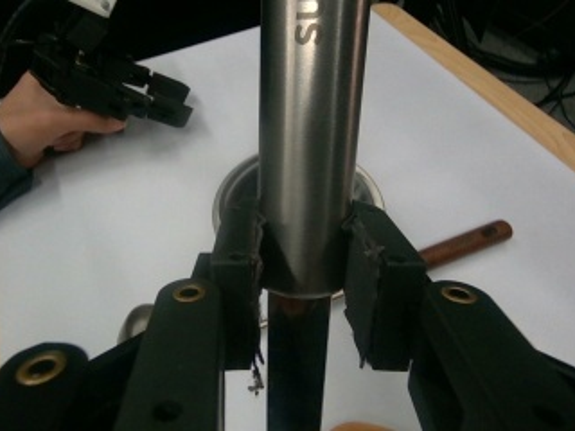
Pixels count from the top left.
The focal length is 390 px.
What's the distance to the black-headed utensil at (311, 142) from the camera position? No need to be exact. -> 9cm.
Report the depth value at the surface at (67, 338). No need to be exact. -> 28cm.
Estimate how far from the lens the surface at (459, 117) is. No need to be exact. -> 41cm.
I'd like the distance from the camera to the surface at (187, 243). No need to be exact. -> 33cm.
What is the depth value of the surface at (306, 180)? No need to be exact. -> 9cm.
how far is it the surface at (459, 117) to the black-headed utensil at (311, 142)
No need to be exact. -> 37cm.
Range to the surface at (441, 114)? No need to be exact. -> 41cm.
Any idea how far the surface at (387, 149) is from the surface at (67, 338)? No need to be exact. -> 32cm.
